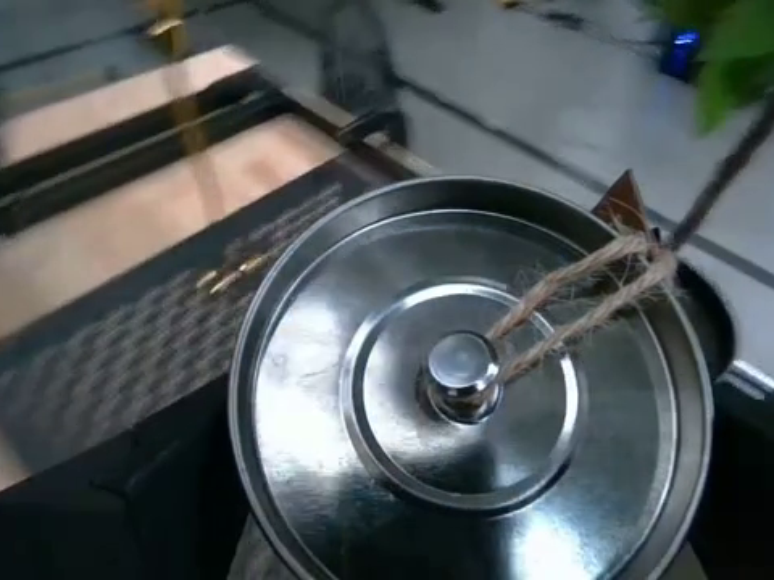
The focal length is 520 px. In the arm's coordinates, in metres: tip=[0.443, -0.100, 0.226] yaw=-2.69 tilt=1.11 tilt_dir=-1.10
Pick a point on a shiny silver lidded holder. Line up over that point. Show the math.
Shiny silver lidded holder: pixel (461, 379)
Going straight down, the gripper lands at: (463, 381)
Error right in the picture ≈ -0.002 m
Error up in the picture ≈ -0.016 m
Picture right, in the arm's axes = (cos(yaw), sin(yaw)) = (cos(-2.69), sin(-2.69)) = (-0.900, -0.436)
Picture up, in the arm's axes = (-sin(yaw), cos(yaw)) = (0.436, -0.900)
Move = error right · picture right + error up · picture up = -0.002 · (-0.900, -0.436) + (-0.016) · (0.436, -0.900) = (-0.005, 0.015) m
Target = tip + move = (0.443, -0.100) + (-0.005, 0.015) = (0.438, -0.085) m
Distance to move = √((-0.005)² + 0.015²) = 0.016 m
Lined up before moving (within 0.02 m)? 0.016 < 0.02, so yes
